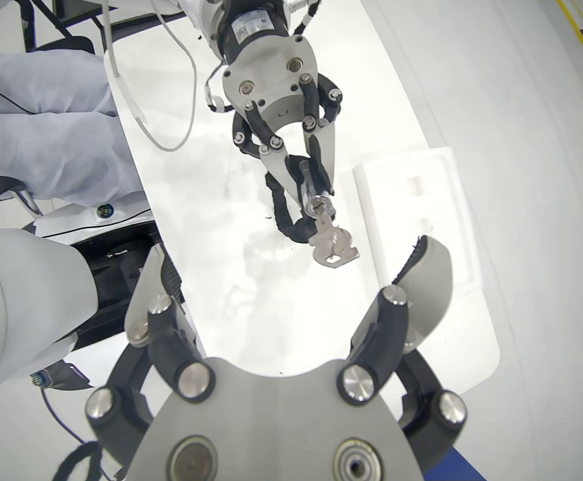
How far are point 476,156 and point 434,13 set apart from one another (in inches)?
36.76

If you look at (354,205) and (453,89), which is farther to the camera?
(453,89)

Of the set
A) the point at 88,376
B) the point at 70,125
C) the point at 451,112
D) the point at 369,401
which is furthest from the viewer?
the point at 451,112

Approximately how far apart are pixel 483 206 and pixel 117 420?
1608 millimetres

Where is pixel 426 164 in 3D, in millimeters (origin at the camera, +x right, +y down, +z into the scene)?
(292, -140, 436)

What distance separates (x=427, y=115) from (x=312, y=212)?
1.402m

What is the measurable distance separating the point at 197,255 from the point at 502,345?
1.671 metres

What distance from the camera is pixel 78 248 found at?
640 mm

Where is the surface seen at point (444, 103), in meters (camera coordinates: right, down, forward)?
(0.899, -0.730, 1.159)

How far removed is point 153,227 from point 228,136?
427mm

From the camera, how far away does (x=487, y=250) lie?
3.741 ft

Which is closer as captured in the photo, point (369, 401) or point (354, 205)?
point (369, 401)

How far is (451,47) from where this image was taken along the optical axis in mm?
1186

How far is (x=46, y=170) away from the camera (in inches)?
18.03

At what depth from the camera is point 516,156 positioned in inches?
46.77

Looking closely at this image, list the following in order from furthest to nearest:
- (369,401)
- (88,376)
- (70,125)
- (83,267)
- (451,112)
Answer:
(451,112) → (88,376) → (70,125) → (83,267) → (369,401)

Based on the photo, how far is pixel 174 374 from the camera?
0.063m

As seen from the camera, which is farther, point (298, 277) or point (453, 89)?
point (453, 89)

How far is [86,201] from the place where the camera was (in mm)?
567

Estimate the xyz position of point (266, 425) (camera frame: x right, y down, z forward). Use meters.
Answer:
(-0.004, 0.046, 0.050)

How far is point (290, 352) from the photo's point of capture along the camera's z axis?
43.4 centimetres

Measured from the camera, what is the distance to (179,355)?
6.8 centimetres

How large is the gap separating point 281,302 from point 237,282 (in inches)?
3.81
